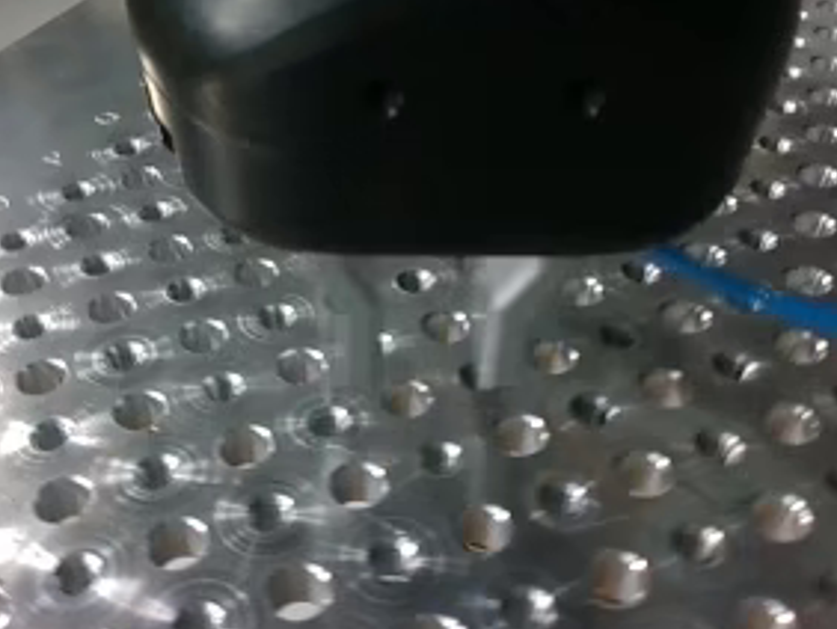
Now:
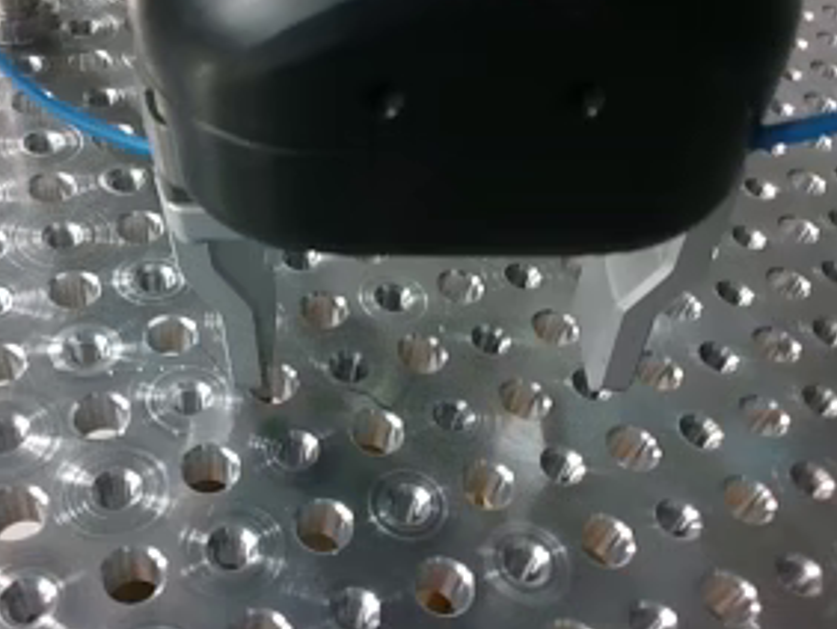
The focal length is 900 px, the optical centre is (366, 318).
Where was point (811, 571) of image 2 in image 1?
out of view
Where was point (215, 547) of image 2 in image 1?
out of view
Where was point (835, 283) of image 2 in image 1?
out of view
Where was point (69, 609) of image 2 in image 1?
out of view
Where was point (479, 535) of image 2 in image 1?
out of view
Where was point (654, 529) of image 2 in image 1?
out of view
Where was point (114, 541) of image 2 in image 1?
out of view
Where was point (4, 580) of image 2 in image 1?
out of view
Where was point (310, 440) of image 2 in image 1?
out of view
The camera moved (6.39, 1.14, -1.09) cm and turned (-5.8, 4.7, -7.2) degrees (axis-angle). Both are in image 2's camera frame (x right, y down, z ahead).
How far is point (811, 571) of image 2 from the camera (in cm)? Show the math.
Same point in image 1: out of view, so can't triangulate
Estimated depth ≈ 14.6 cm
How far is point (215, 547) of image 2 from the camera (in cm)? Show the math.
Same point in image 1: out of view, so can't triangulate
Estimated depth ≈ 13.4 cm
